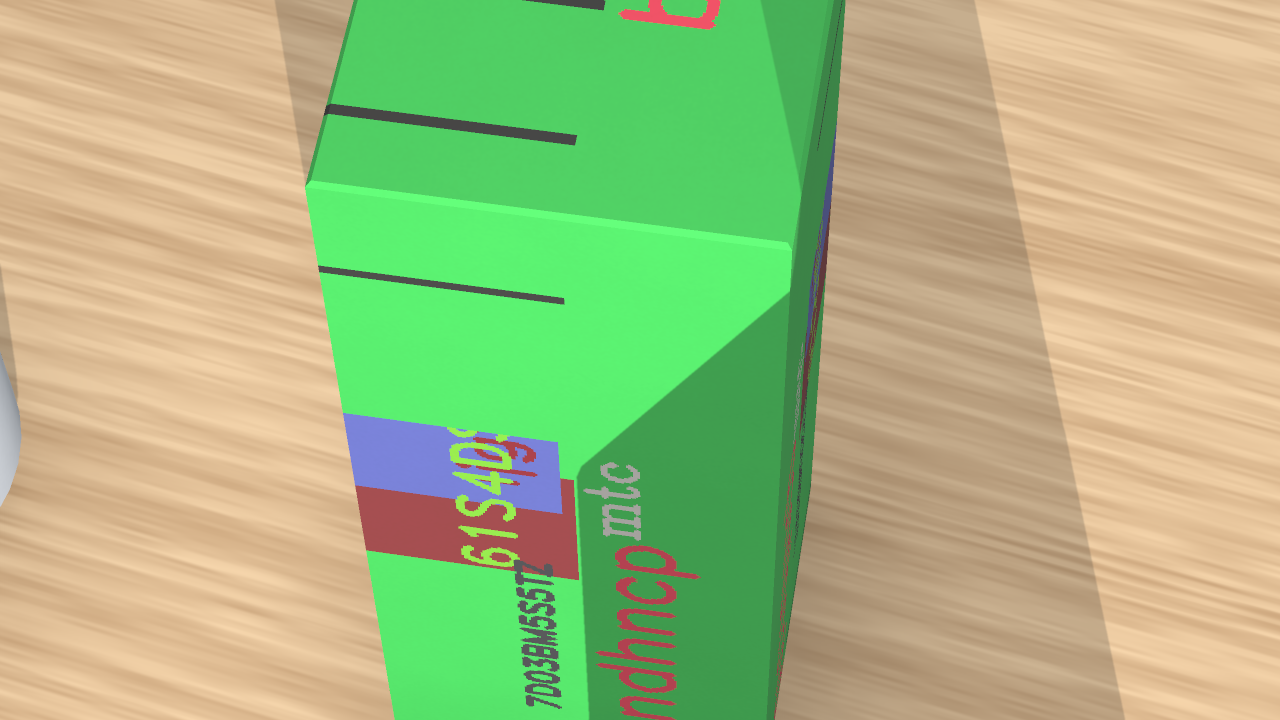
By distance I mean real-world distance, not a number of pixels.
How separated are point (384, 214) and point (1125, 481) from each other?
23.9 cm

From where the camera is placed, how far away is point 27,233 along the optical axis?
2.310 feet

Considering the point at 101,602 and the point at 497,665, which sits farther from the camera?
the point at 101,602

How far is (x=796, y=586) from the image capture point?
0.658 metres

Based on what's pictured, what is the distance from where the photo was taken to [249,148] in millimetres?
715

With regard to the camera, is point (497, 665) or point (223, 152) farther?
point (223, 152)

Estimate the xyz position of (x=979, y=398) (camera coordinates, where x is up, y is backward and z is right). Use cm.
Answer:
(-0.8, -68.0, 7.0)

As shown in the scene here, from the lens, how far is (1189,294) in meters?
0.693

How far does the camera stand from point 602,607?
573 millimetres

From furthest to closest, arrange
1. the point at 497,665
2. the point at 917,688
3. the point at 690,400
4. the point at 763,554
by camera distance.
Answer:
the point at 917,688
the point at 497,665
the point at 763,554
the point at 690,400

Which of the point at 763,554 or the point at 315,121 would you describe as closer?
the point at 763,554

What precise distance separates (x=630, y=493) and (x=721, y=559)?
24 millimetres

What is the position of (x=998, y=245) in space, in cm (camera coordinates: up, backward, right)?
(2.4, -70.0, 7.6)

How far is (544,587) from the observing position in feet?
1.872

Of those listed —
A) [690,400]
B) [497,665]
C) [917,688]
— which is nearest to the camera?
[690,400]

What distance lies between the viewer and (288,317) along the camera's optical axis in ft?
2.271

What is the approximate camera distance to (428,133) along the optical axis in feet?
1.572

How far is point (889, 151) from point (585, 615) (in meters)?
0.175

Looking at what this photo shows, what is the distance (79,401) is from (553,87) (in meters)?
0.229

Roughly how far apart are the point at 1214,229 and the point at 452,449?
0.756 ft

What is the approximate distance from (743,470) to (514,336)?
0.048 metres

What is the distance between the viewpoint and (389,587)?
0.580 meters

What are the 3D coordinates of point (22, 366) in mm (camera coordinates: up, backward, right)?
(-1, -687, -129)
